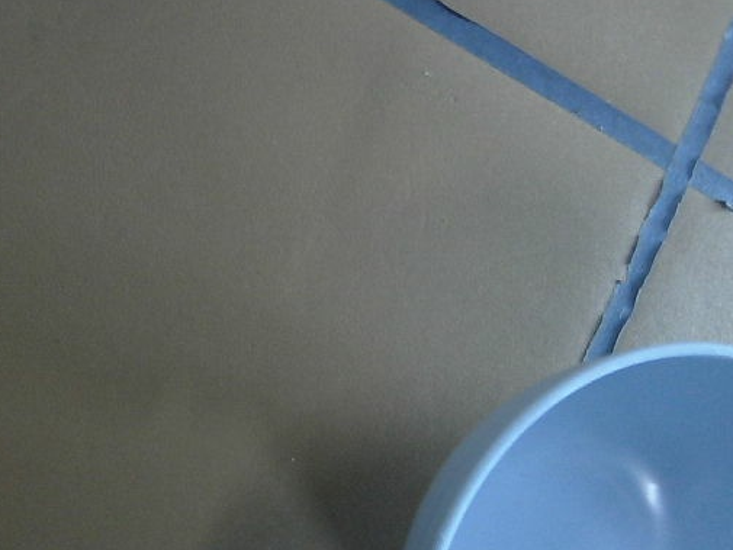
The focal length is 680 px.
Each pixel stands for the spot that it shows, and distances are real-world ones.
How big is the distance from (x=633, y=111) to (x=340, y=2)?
11.6cm

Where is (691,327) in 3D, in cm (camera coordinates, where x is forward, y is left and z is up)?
(25.9, -12.5, -2.0)

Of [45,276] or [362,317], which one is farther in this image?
[362,317]

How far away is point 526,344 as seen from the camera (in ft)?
0.796

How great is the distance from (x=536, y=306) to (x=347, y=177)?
0.270 feet

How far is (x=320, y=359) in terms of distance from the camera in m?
0.224

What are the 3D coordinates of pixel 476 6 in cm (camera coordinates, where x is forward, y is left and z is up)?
(23.9, -3.9, 9.5)

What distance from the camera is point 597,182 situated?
0.820 ft

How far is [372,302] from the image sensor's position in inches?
9.02

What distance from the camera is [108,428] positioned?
208 millimetres

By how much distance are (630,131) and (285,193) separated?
132mm

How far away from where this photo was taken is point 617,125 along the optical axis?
0.828 ft

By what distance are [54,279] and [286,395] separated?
3.17 inches

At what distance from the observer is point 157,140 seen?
21.3 cm

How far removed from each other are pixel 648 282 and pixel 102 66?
0.672 ft

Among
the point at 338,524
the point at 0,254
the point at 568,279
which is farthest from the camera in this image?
the point at 568,279

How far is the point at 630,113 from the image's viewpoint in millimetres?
254

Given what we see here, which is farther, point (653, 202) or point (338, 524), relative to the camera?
point (653, 202)

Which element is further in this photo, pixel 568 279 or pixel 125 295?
pixel 568 279

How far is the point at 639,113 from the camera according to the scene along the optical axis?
0.835 feet

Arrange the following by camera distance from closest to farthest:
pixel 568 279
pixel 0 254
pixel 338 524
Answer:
pixel 0 254
pixel 338 524
pixel 568 279

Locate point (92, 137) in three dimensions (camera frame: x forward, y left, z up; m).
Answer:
(0.208, 0.085, 0.043)

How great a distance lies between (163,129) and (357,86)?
6.6 cm
